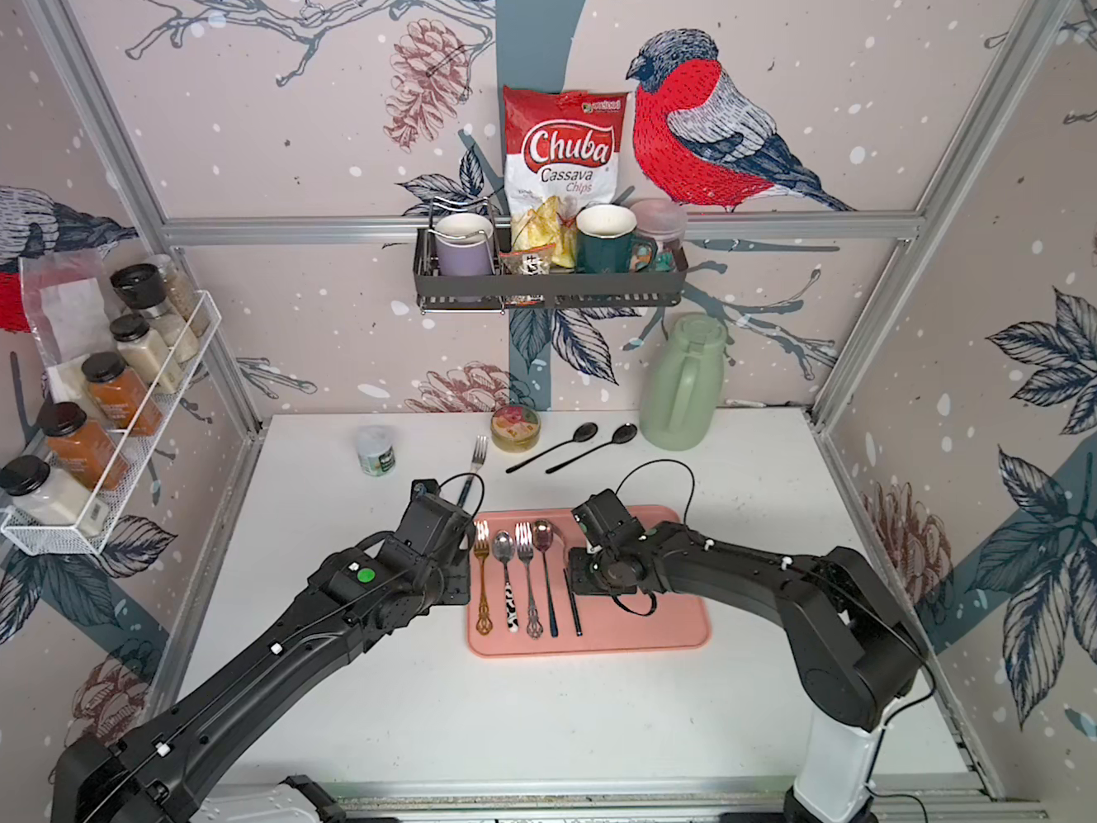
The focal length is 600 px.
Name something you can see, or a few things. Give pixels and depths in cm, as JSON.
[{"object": "black spoon near tin", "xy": [588, 430], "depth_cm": 120.3}, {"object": "yellow round tin", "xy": [515, 428], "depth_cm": 117.0}, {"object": "green plastic jug", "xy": [680, 398], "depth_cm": 102.2}]
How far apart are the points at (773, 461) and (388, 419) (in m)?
0.774
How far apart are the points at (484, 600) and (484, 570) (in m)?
0.056
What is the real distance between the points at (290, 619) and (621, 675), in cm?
56.1
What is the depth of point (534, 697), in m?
0.883
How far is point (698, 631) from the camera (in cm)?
93.2
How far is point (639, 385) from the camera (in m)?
1.235
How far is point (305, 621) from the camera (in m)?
0.495
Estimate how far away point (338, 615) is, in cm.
50.2
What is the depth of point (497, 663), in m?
0.908
